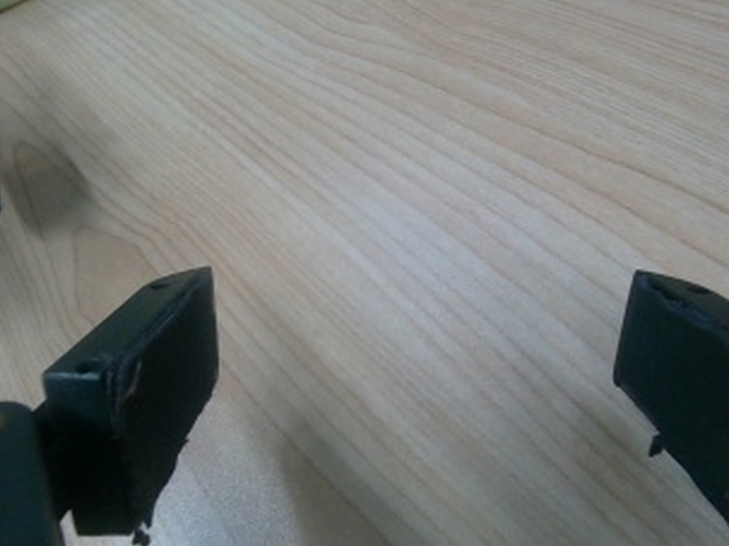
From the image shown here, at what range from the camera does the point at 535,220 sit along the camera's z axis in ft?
0.46

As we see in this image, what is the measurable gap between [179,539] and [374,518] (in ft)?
0.13

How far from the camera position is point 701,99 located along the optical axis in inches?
6.17

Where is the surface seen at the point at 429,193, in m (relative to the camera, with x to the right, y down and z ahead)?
(0.019, -0.023, 0.151)

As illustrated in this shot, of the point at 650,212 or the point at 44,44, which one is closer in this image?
the point at 650,212

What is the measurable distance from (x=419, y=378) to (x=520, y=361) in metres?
0.02

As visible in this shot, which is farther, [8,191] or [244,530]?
[8,191]

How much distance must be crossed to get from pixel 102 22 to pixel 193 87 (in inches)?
3.08

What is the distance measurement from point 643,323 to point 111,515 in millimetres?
84

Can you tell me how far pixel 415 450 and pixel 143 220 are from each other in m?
0.11

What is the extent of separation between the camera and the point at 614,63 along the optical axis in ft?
0.56

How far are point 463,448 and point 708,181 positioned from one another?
9.9 centimetres

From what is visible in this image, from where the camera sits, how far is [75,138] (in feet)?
0.62

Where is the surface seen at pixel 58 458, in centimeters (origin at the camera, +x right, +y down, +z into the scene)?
(-3.7, 2.3, 6.3)

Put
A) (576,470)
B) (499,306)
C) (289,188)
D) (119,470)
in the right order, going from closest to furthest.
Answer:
(119,470)
(576,470)
(499,306)
(289,188)

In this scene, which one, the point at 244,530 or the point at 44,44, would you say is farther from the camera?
the point at 44,44

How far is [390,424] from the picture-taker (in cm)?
11.4

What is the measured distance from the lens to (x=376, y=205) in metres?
0.15

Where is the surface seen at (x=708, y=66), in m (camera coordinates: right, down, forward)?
(0.109, -0.066, 0.164)

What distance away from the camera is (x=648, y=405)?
0.09 meters

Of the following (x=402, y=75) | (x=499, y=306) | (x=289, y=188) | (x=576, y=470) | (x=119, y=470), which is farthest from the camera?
(x=402, y=75)

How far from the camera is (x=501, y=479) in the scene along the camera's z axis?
10.5 centimetres

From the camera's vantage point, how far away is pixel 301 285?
0.14 m
